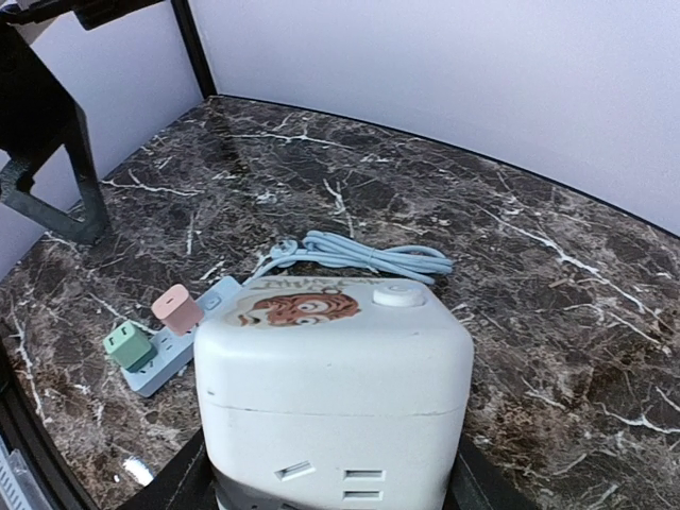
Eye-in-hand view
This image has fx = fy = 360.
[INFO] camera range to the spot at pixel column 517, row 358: 339 mm
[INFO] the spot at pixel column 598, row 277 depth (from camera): 381 mm
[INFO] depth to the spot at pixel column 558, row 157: 486 mm
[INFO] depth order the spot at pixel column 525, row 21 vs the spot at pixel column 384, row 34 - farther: the spot at pixel column 384, row 34
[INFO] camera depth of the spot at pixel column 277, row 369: 63 mm
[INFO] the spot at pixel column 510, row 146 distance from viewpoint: 526 mm
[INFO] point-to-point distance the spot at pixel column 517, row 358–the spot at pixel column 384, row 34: 513 mm
